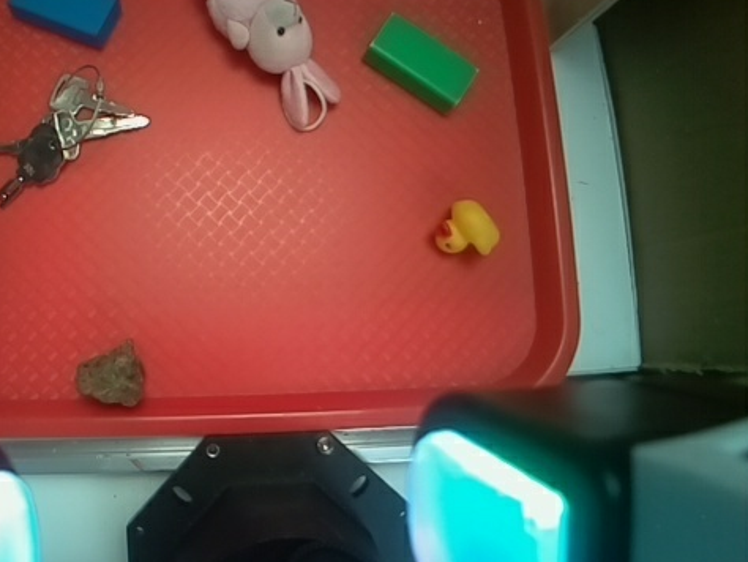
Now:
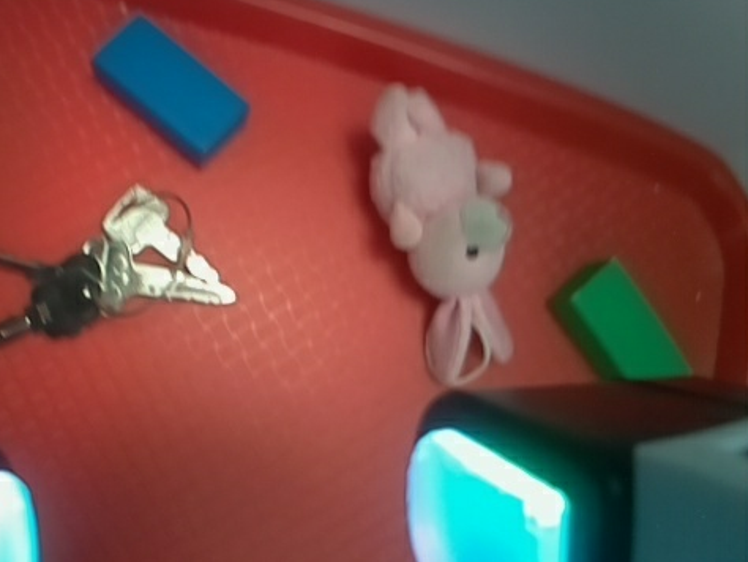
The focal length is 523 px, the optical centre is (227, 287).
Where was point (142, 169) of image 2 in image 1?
[63, 63]
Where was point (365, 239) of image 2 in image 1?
[223, 58]
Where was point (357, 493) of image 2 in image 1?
[268, 218]
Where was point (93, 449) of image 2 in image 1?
[88, 244]
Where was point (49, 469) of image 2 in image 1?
[64, 266]
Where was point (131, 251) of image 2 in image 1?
[72, 114]
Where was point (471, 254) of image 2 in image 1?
[280, 32]
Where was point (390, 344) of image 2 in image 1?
[261, 119]
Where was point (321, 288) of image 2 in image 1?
[203, 98]
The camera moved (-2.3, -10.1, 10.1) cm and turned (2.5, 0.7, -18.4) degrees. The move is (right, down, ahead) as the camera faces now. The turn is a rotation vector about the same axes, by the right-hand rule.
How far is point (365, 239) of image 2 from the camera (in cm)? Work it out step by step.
In image 1: (223, 58)
Lens distortion: small
With the camera's turn undone = (223, 58) rotated by (-2.5, -0.7, 18.4) degrees = (284, 94)
Disparity in y = 94 - 239 = -145 px
Pixels from centre = 94 - 287 = -193 px
Depth = (focal length × move down - pixels from centre × move ahead) / disparity = (523 × (-10.1) - (-193) × 10.1) / (-145) = (-5282.3 - (-1949.3)) / (-145) = -3333 / (-145) = 23.0 cm
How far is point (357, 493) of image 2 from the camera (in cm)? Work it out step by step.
In image 1: (268, 218)
Lens distortion: small
With the camera's turn undone = (268, 218) rotated by (-2.5, -0.7, 18.4) degrees = (277, 256)
Disparity in y = 256 - 493 = -237 px
Pixels from centre = 256 - 287 = -31 px
Depth = (focal length × move down - pixels from centre × move ahead) / disparity = (523 × (-10.1) - (-31) × 10.1) / (-237) = (-5282.3 - (-313.1)) / (-237) = -4969.2 / (-237) = 21.0 cm
